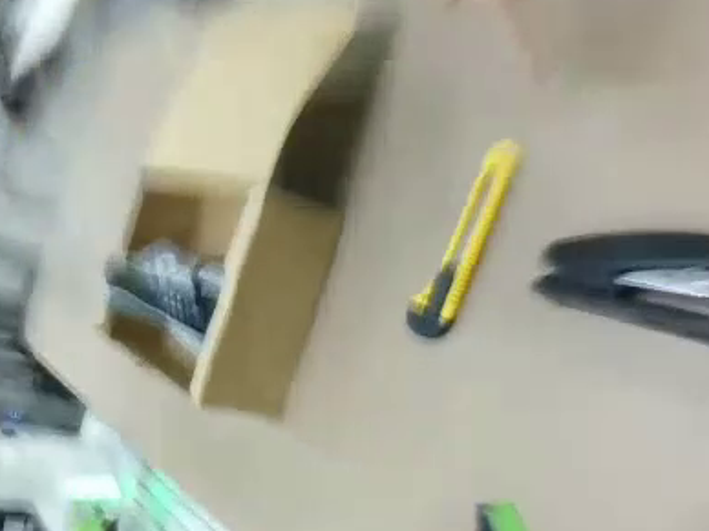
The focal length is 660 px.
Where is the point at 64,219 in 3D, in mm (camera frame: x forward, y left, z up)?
(1073, 500, 88)

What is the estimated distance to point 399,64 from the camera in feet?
1.83

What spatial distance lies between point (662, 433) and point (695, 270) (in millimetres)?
89

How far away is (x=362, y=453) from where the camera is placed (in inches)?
18.73

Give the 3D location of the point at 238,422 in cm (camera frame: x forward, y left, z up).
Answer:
(58.8, 10.6, -14.4)

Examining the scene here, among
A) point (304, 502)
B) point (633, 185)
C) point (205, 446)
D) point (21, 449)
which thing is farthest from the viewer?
point (21, 449)

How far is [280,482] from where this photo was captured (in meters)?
0.53

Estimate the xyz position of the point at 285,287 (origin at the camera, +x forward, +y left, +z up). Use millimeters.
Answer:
(529, 55, -17)

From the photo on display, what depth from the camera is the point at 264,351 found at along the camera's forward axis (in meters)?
0.53

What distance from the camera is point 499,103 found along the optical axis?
0.47m

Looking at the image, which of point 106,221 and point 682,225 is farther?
point 106,221

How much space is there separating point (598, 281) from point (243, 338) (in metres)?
0.28

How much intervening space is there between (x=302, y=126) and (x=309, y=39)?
0.10 m

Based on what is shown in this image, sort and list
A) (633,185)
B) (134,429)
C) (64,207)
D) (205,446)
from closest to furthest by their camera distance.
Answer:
1. (633,185)
2. (205,446)
3. (134,429)
4. (64,207)

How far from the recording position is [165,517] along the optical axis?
2.853 feet

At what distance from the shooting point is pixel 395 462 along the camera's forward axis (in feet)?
1.49

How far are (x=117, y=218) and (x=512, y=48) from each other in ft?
2.07

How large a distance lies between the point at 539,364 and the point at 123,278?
399 millimetres

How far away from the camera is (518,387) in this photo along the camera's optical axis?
402 mm

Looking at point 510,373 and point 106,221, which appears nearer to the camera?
point 510,373

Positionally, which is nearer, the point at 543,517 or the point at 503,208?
the point at 543,517

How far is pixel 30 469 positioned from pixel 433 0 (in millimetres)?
833

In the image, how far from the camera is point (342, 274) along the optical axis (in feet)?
1.77
